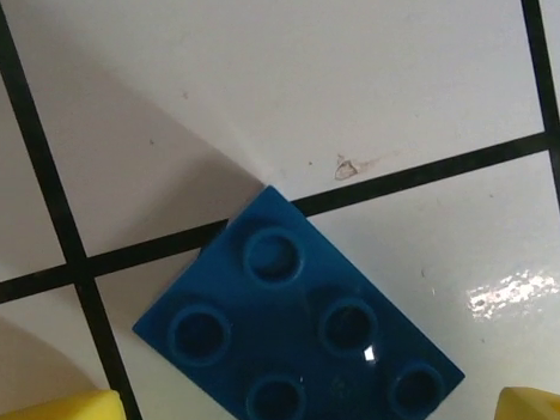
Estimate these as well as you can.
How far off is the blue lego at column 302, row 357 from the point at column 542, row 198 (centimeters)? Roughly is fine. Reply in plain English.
The distance is about 6 cm.
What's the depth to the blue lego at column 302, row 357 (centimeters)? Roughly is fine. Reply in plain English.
Depth: 9 cm.
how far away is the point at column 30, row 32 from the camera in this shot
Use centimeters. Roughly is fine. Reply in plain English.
Looks like 9 cm.
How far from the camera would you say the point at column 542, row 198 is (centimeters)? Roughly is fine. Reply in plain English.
Roughly 10 cm.
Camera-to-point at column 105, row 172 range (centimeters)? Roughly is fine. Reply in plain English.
The camera is 9 cm from the point at column 105, row 172.
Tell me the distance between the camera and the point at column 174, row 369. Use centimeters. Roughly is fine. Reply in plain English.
I'd say 9 cm.
